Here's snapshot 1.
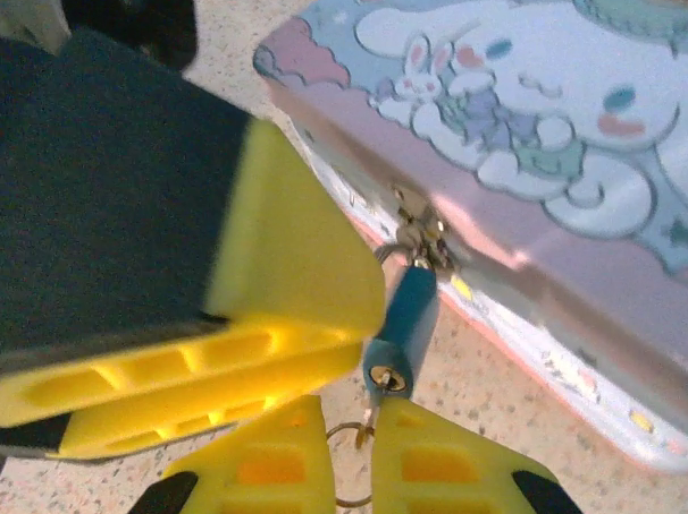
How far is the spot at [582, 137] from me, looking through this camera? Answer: 10 centimetres.
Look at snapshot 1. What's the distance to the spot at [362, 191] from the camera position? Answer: 15 centimetres.
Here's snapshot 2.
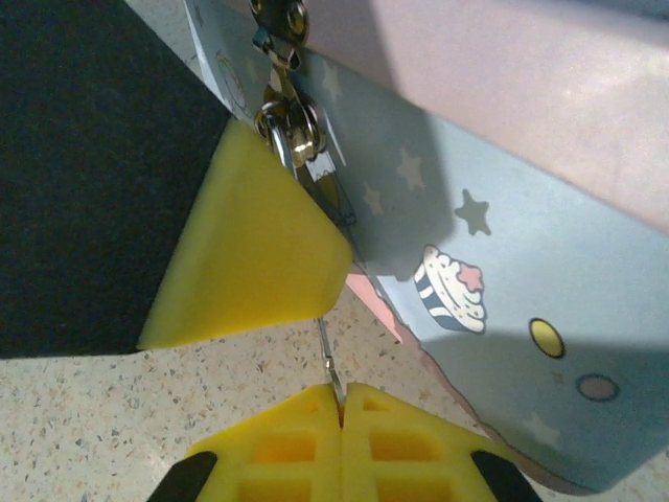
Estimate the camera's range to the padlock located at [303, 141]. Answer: 9 centimetres.
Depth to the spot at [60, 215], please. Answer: 5 centimetres.
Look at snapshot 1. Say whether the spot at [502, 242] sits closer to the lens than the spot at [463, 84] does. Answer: Yes.
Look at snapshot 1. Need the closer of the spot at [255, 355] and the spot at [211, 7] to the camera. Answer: The spot at [255, 355].
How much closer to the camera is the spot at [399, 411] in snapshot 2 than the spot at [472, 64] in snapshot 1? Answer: 4 centimetres.
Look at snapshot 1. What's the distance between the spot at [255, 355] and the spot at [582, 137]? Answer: 8 centimetres.
